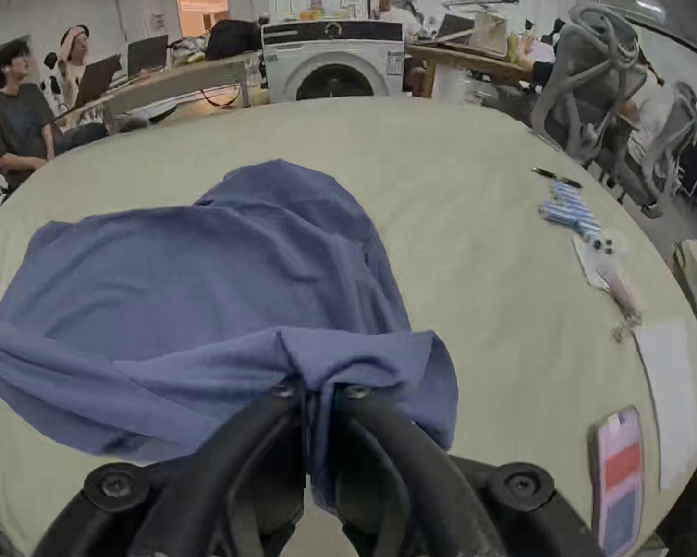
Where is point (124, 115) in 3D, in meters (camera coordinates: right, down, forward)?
(-1.172, -0.860, 0.930)

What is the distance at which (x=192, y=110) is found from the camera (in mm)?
1217

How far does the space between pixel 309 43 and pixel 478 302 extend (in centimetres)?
112.9

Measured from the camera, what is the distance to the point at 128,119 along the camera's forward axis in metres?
0.97

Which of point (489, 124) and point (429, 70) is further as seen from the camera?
point (429, 70)

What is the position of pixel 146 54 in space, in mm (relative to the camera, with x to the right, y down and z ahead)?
(-993, -1133, 787)

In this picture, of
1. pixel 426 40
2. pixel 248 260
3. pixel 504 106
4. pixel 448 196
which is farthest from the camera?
pixel 504 106

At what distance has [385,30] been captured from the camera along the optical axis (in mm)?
784

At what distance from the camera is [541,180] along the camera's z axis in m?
0.42

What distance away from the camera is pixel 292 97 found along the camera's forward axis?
99.8 centimetres

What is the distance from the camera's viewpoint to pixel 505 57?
834mm

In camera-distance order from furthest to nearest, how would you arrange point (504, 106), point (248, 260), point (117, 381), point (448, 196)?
point (504, 106) > point (448, 196) > point (248, 260) > point (117, 381)

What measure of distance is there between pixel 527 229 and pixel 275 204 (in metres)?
0.33

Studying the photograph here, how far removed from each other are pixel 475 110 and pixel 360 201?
72.8 cm

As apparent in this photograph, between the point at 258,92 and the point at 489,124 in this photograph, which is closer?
the point at 489,124

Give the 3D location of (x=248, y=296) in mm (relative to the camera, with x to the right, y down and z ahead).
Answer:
(-90, 17, 237)

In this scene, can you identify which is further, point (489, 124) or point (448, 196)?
point (489, 124)

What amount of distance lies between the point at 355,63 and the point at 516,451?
1.25 metres

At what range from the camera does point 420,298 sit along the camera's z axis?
253 millimetres

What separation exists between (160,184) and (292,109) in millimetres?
452

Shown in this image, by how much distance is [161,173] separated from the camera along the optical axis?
16.68 inches

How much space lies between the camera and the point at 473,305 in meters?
0.25

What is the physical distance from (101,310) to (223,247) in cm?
16.0
